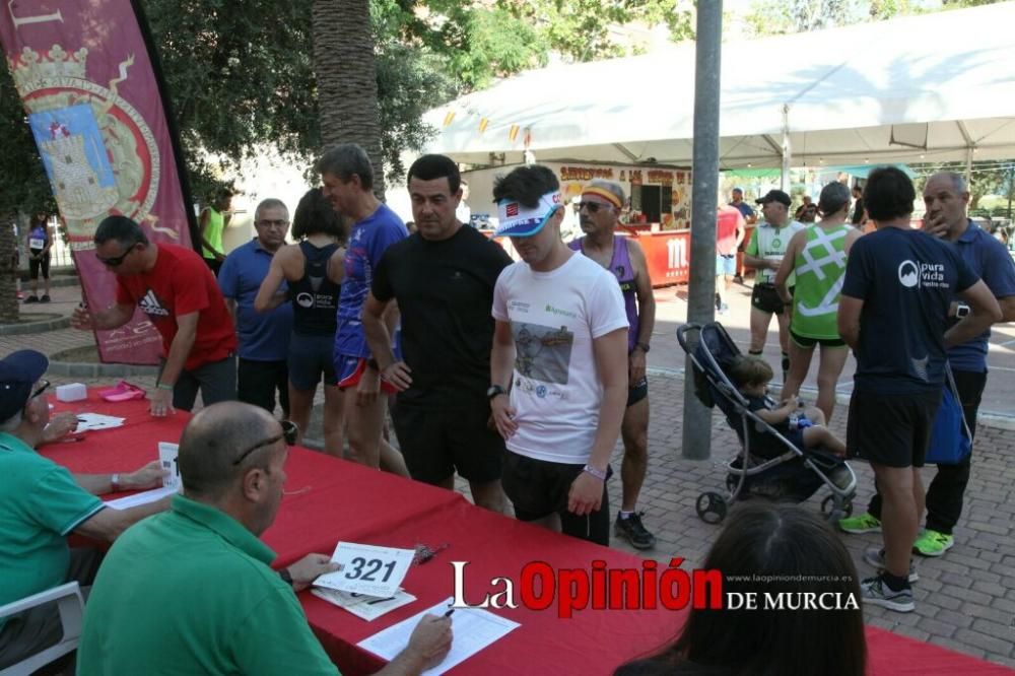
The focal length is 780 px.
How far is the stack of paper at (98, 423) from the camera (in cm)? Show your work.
Endpoints: (77, 423), (125, 419)
Physical size ≈ 24.9 cm
Size in the image = √((125 - 77)² + (423 - 419)²) = 48 px
Depth = focal length × physical size / size in the image = 780 × 24.9 / 48 = 404.6 cm
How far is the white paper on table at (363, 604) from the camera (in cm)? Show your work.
Endpoints: (312, 594), (415, 596)
Physical size ≈ 28.0 cm
Size in the image = √((415 - 312)² + (596 - 594)²) = 103 px
Depth = focal length × physical size / size in the image = 780 × 28.0 / 103 = 212.0 cm
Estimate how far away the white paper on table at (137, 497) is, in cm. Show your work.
Endpoints: (108, 506), (178, 489)
Physical size ≈ 26.9 cm
Size in the image = √((178 - 108)² + (506 - 489)²) = 72 px
Depth = focal length × physical size / size in the image = 780 × 26.9 / 72 = 291.4 cm
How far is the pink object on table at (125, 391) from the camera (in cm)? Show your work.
Endpoints: (98, 395), (143, 390)
Physical size ≈ 26.9 cm
Size in the image = √((143 - 98)² + (395 - 390)²) = 45 px
Depth = focal length × physical size / size in the image = 780 × 26.9 / 45 = 466.3 cm
